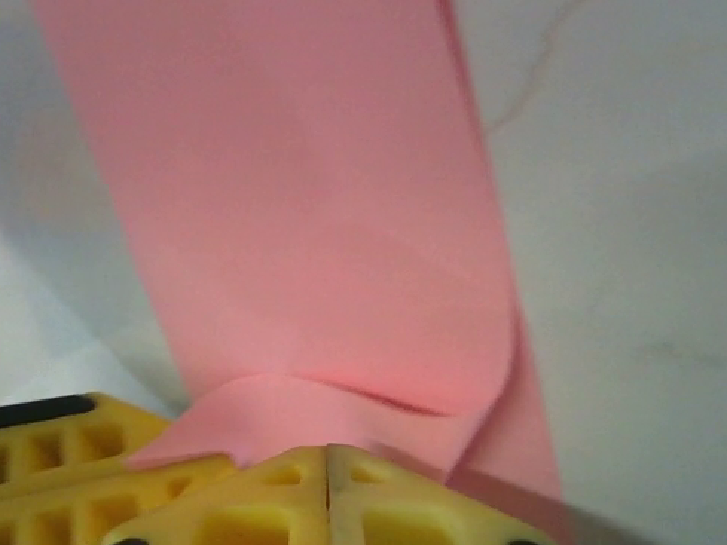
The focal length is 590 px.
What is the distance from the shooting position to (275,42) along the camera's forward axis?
88mm

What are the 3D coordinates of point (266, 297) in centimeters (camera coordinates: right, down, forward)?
(-1.9, 0.5, 11.1)

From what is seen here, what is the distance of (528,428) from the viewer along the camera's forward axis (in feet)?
0.264

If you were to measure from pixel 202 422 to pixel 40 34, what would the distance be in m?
0.106

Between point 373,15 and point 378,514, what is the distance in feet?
0.206

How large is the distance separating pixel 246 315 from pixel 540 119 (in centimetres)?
7.3

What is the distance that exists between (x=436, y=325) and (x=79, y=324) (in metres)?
0.154

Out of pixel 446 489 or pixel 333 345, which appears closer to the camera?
pixel 446 489

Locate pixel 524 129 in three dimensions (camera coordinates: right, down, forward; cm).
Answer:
(1.8, -1.6, 6.7)

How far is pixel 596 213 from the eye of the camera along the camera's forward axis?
0.065m

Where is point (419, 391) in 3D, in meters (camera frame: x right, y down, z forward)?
(0.009, 0.018, 0.091)

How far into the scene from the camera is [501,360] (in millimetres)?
80

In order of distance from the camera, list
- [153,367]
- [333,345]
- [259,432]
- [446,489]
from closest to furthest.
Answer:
1. [446,489]
2. [333,345]
3. [259,432]
4. [153,367]

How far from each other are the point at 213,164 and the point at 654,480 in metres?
0.086

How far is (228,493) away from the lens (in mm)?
73

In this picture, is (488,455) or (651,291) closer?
(651,291)

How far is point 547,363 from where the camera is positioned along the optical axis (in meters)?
0.075

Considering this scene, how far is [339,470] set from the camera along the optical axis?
3.20 inches

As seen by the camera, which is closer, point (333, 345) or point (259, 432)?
point (333, 345)

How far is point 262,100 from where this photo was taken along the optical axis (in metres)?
0.094

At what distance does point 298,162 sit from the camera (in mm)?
94

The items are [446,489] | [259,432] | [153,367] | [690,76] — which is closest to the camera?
[690,76]
